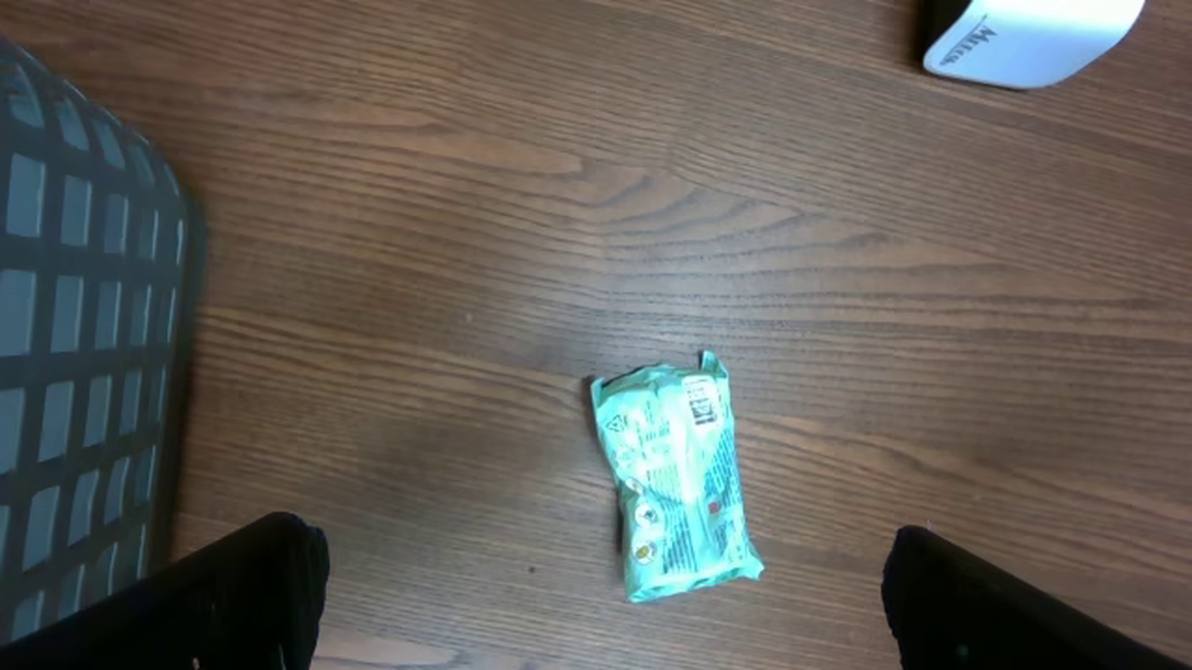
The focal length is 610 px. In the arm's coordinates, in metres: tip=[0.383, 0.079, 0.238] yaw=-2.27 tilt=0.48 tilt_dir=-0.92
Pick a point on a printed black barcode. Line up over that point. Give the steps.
Printed black barcode: pixel (697, 389)
Spot straight below the gripper: (546, 402)
Gap right in the picture ~ 0.080 m
Gap up in the picture ~ 0.009 m
Picture right, in the arm's axes = (cos(yaw), sin(yaw)) = (cos(-2.27), sin(-2.27)) = (-0.644, -0.765)
Picture up, in the arm's axes = (-sin(yaw), cos(yaw)) = (0.765, -0.644)
Move = gap right * picture right + gap up * picture up = 0.080 * (-0.644, -0.765) + 0.009 * (0.765, -0.644) = (-0.045, -0.067) m
Target = tip + move = (0.383, 0.079) + (-0.045, -0.067) = (0.338, 0.012) m
Distance to move = sqrt((-0.045)**2 + (-0.067)**2) = 0.081 m
Lined up before the move (within 0.02 m)? 0.081 >= 0.02, so no
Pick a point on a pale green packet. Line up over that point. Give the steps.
Pale green packet: pixel (663, 408)
Spot straight below the gripper: (546, 402)
Gap right in the picture ~ 0.062 m
Gap up in the picture ~ 0.000 m
Picture right, in the arm's axes = (cos(yaw), sin(yaw)) = (cos(-2.27), sin(-2.27)) = (-0.644, -0.765)
Picture up, in the arm's axes = (-sin(yaw), cos(yaw)) = (0.765, -0.644)
Move = gap right * picture right + gap up * picture up = 0.062 * (-0.644, -0.765) + 0.000 * (0.765, -0.644) = (-0.040, -0.047) m
Target = tip + move = (0.383, 0.079) + (-0.040, -0.047) = (0.343, 0.032) m
Distance to move = sqrt((-0.040)**2 + (-0.047)**2) = 0.062 m
Lined up before the move (within 0.02 m)? 0.062 >= 0.02, so no
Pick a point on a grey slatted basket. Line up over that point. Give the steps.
Grey slatted basket: pixel (101, 220)
Spot straight below the gripper: (546, 402)
Gap right in the picture ~ -0.165 m
Gap up in the picture ~ 0.077 m
Picture right, in the arm's axes = (cos(yaw), sin(yaw)) = (cos(-2.27), sin(-2.27)) = (-0.644, -0.765)
Picture up, in the arm's axes = (-sin(yaw), cos(yaw)) = (0.765, -0.644)
Move = gap right * picture right + gap up * picture up = -0.165 * (-0.644, -0.765) + 0.077 * (0.765, -0.644) = (0.165, 0.077) m
Target = tip + move = (0.383, 0.079) + (0.165, 0.077) = (0.548, 0.156) m
Distance to move = sqrt(0.165**2 + 0.077**2) = 0.182 m
Lined up before the move (within 0.02 m)? 0.182 >= 0.02, so no
